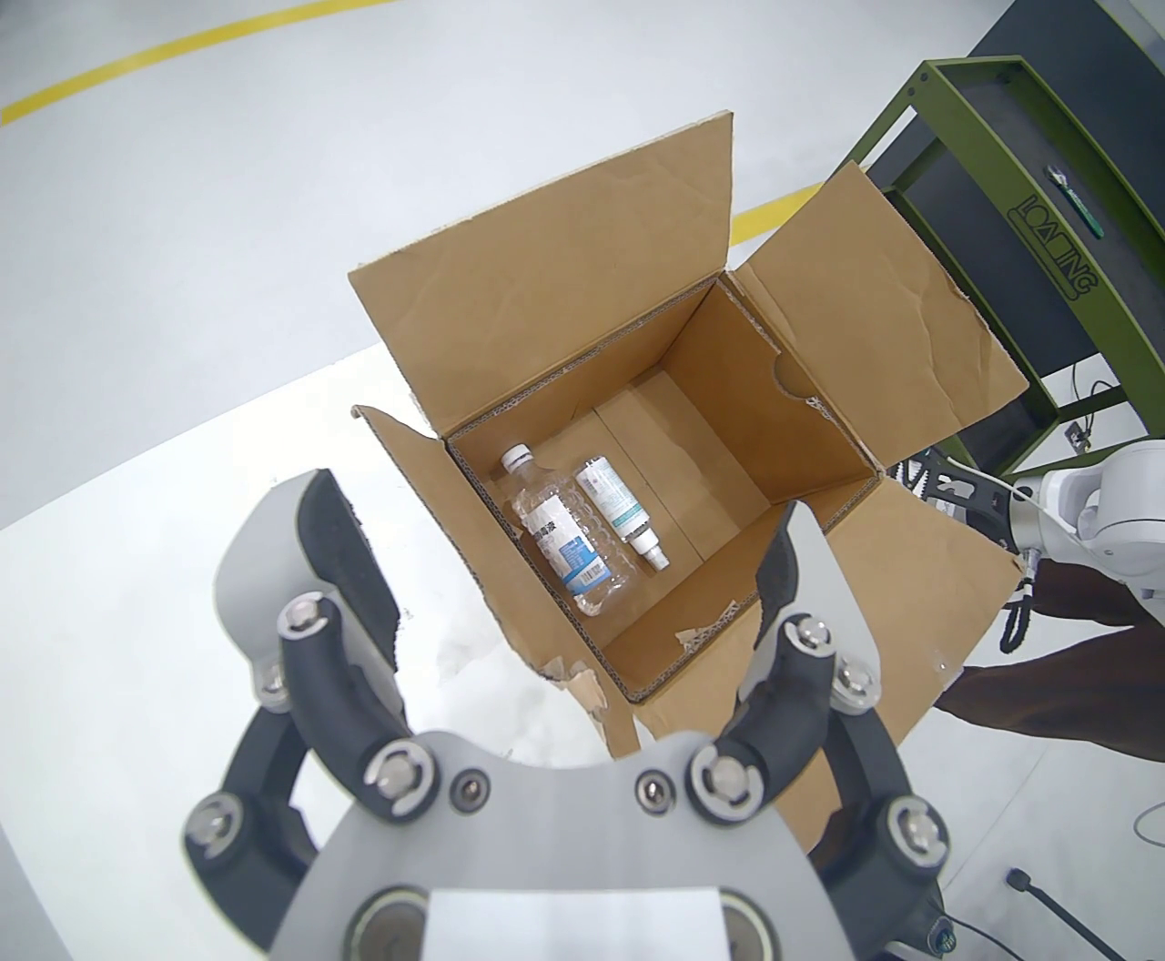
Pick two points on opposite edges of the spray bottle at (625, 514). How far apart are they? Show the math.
True span ≈ 14.0 cm
Edge pixels: (586, 462), (665, 568)
Apparent span = √((665 − 586)² + (568 − 462)²) = 132 px
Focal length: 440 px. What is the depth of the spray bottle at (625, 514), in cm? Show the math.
Depth = focal length × true span / apparent span = 440 × 14.0 / 132 = 46.7 cm
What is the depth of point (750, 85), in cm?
170.4
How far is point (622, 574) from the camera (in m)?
0.46
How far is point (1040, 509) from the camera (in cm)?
34.1
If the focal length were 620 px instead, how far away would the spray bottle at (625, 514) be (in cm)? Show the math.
Depth = focal length × true span / apparent span = 620 × 14.0 / 132 = 65.8 cm
